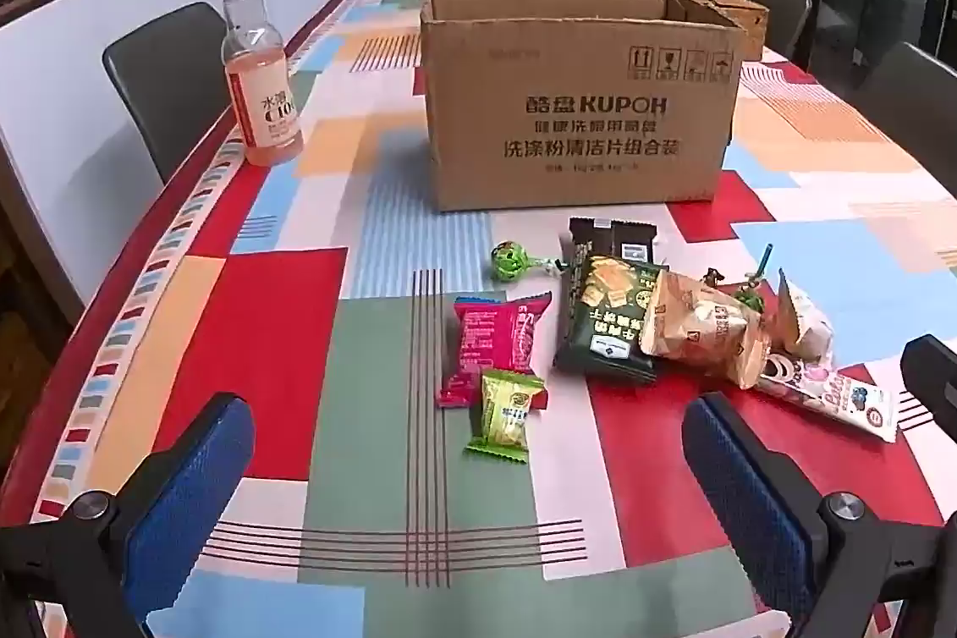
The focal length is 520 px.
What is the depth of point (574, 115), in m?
0.351
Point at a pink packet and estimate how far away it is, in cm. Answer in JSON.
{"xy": [493, 347], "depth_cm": 26.4}
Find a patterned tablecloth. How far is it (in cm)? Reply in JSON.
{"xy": [390, 436], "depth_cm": 25.6}
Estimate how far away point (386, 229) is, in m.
0.394
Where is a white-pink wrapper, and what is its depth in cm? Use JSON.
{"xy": [834, 402], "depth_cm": 23.0}
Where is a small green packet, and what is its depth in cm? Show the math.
Position in the image: (506, 415)
Edges: (499, 454), (516, 372)
Apparent size = sqrt((516 - 499)**2 + (454 - 372)**2) = 84 px
Physical size ~ 4.3 cm
Depth = focal length * physical size / apparent size = 520 * 4.3 / 84 = 26.6 cm
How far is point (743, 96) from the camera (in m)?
0.596
